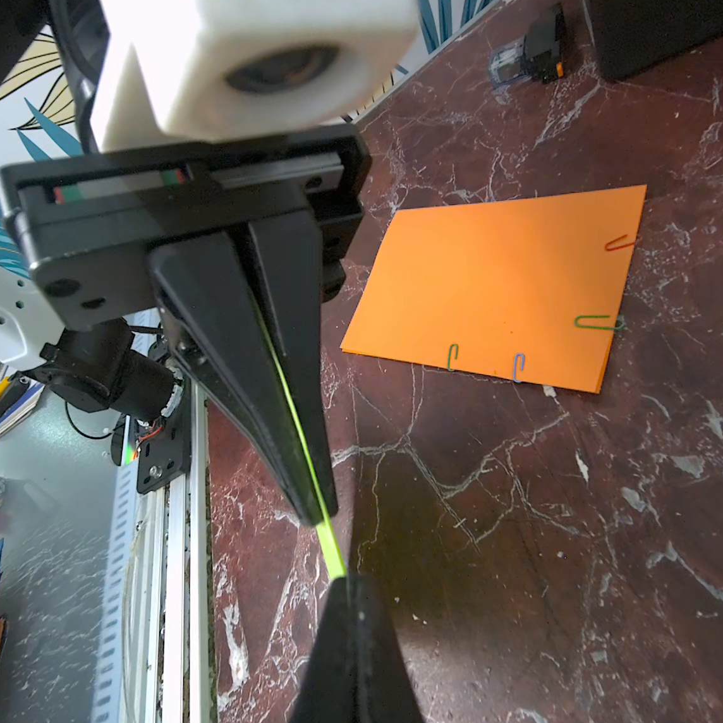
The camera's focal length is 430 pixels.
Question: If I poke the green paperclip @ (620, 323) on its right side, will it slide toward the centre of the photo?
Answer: yes

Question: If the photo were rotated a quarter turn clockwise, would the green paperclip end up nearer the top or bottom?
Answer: bottom

